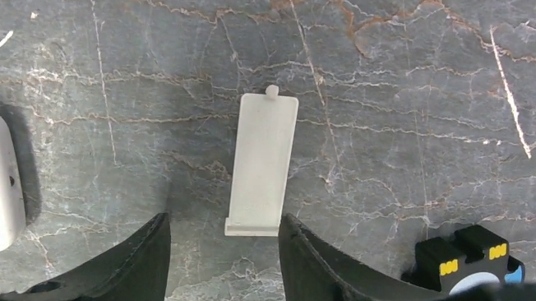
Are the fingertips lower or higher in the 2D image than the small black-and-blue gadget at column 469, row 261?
In the 2D image, the fingertips appear higher than the small black-and-blue gadget at column 469, row 261.
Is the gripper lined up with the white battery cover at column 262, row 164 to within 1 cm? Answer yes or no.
no
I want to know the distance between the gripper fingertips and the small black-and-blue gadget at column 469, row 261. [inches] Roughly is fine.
I'd put it at 5 in.
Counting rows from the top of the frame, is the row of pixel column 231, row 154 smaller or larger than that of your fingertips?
The row number is smaller for pixel column 231, row 154.
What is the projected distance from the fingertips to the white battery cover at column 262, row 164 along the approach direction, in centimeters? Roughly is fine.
Looks like 2 cm.
